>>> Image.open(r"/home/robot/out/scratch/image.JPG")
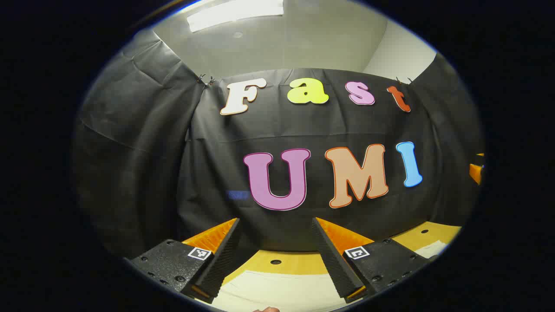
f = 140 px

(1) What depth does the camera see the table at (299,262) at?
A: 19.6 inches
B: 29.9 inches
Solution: A
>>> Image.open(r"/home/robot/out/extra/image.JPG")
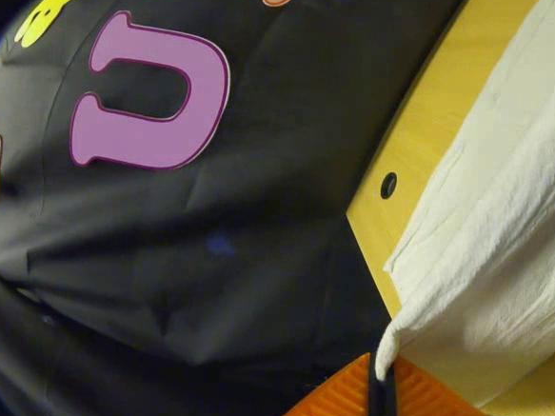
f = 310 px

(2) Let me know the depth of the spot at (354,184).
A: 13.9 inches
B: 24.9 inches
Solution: B
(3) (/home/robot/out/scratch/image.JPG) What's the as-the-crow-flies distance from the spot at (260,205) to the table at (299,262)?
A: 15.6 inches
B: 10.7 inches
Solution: A
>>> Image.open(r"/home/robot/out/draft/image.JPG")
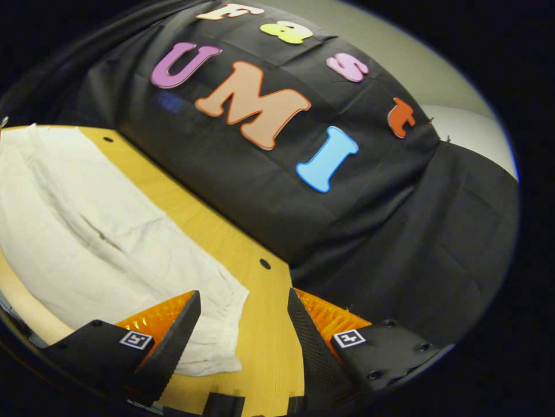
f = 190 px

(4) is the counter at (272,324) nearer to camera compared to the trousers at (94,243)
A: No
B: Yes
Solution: A
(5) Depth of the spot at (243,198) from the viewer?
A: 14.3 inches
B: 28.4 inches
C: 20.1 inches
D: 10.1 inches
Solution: B
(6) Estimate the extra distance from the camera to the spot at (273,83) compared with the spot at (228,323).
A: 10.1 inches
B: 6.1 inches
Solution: A
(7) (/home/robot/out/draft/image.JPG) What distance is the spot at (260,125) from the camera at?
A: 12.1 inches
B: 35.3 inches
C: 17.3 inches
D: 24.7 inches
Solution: D
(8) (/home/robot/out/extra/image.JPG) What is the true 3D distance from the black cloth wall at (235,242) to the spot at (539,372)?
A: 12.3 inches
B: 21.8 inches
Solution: B
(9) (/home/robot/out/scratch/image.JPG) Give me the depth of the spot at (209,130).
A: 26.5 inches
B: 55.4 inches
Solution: A
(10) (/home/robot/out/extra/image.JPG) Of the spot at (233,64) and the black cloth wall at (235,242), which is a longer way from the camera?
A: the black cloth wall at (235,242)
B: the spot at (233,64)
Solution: A
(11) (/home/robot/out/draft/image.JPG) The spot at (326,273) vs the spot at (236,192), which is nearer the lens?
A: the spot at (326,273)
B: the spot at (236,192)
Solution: B
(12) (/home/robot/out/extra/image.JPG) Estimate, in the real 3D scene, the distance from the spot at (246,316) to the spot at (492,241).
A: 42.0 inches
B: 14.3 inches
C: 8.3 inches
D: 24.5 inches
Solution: D
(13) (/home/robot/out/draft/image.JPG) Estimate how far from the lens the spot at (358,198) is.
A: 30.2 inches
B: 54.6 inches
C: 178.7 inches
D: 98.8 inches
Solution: A
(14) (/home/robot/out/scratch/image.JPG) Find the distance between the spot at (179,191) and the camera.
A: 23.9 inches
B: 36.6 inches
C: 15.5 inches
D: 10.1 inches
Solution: A
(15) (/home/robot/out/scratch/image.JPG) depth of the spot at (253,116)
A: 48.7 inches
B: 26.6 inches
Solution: B
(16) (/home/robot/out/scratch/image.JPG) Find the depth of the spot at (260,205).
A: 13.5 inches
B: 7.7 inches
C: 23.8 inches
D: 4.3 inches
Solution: C
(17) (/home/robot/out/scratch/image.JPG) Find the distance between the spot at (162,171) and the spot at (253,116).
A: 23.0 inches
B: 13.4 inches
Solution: A
